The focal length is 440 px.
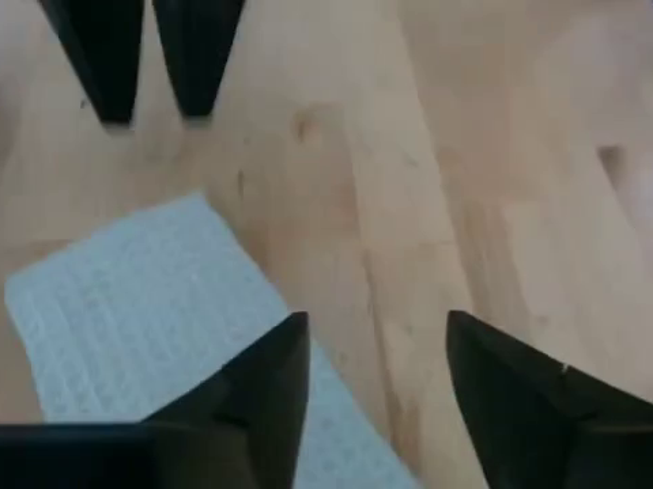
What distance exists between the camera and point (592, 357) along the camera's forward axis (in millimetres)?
190

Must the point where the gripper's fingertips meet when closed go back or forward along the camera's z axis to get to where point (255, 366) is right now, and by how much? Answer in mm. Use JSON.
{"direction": "back", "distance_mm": 34}

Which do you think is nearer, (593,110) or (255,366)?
(255,366)

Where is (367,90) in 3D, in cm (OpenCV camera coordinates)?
(2.5, -9.3, 26.6)

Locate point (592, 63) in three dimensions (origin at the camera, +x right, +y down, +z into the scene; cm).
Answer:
(17.1, -11.7, 27.9)

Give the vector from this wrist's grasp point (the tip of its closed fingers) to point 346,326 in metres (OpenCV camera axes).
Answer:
(-0.003, 0.017, 0.088)

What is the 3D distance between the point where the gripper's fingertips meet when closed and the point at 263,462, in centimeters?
5.1

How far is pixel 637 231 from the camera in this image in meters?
0.220

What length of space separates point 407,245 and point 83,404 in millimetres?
156

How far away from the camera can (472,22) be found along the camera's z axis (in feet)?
0.974

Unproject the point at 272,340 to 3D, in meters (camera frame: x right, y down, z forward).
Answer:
(-0.011, 0.019, 0.088)

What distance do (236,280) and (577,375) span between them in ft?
0.481

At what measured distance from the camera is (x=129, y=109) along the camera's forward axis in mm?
185

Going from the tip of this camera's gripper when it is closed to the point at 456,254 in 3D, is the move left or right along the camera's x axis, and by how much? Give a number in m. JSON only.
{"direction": "right", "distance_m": 0.051}

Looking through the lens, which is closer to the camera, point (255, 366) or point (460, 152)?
point (255, 366)

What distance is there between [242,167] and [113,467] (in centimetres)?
21.3

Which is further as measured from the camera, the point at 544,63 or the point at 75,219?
the point at 544,63

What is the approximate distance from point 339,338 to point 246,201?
8.6cm

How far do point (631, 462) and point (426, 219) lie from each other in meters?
0.181

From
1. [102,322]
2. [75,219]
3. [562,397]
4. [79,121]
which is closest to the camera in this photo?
[562,397]

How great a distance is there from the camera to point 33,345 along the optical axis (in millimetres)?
187

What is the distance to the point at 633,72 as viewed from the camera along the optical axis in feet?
0.900

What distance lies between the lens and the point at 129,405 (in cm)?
17.4

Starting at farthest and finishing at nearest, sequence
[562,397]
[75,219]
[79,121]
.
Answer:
[79,121], [75,219], [562,397]

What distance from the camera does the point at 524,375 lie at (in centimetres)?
7.0

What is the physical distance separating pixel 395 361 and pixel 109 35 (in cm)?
17.7

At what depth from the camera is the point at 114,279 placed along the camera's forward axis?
0.651ft
